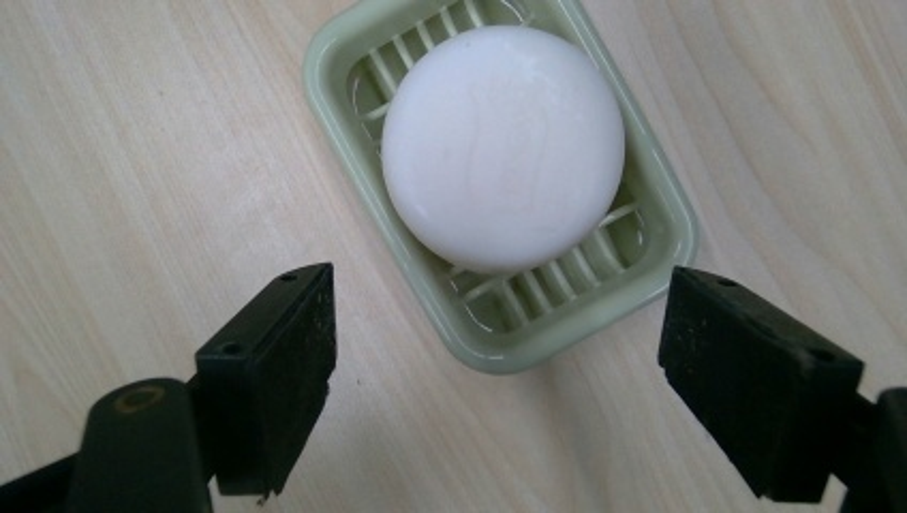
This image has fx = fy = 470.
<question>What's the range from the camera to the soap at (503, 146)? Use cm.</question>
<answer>It's 11.7cm away.</answer>
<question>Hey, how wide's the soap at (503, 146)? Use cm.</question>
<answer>The soap at (503, 146): about 6.3cm.</answer>
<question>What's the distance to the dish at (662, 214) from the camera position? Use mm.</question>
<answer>The depth is 145mm.</answer>
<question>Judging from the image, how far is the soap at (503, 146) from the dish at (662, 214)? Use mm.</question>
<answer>It comes to 62mm.</answer>
